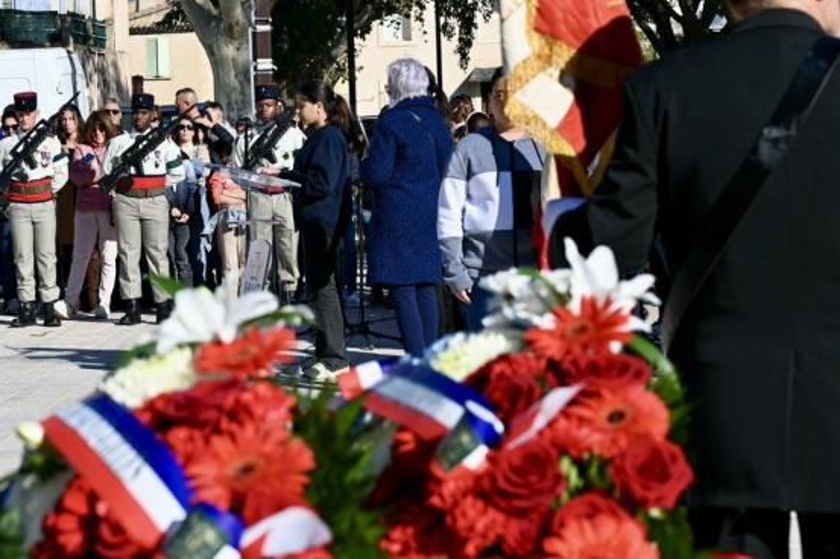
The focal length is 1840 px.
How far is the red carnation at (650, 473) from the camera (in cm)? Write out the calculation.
Edge pixels: (608, 473), (692, 473)
Real span ≈ 14.2 cm
Span in pixels = 692 - 608 = 84 px
Depth = focal length * real span / span in pixels = 1840 * 14.2 / 84 = 311.0 cm
